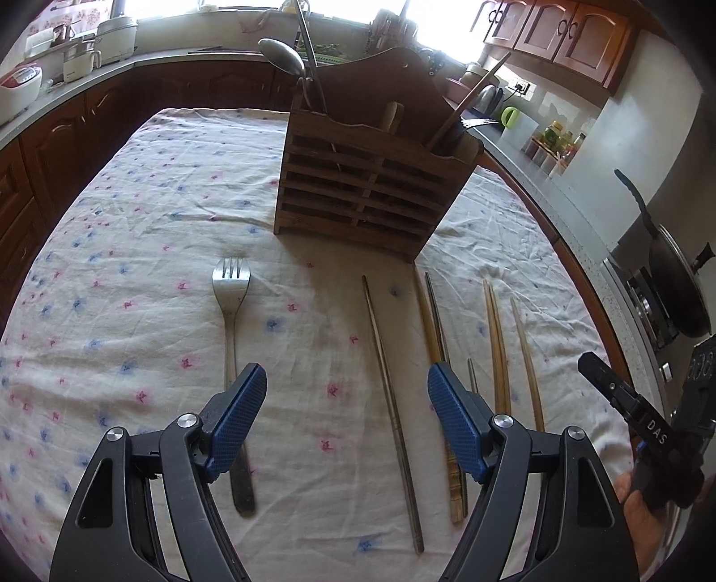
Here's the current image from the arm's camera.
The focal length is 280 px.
Please determine how far apart the point at (x=432, y=124) and the point at (x=403, y=394) are.
(1) 22.7 centimetres
(2) 15.3 centimetres
=> 1
Please determine how far apart the point at (x=278, y=83) and the point at (x=405, y=100) are.
(1) 742.0 centimetres
(2) 387.6 centimetres
(3) 105.8 centimetres
(4) 202.5 centimetres
=> 3
Please determine how far apart the point at (x=391, y=115) and the point at (x=257, y=520) are.
(1) 95.1 centimetres
(2) 27.2 centimetres
(3) 50.8 centimetres
=> 2
Can you tell how far the point at (x=278, y=83) is from the camera?
(1) 246.3 centimetres
(2) 89.2 centimetres
(3) 175.6 centimetres
(4) 125.1 centimetres
=> 2
I'm trying to tell which is farther from the camera, the point at (x=403, y=394) or the point at (x=257, y=520).
(1) the point at (x=257, y=520)
(2) the point at (x=403, y=394)
=> 2
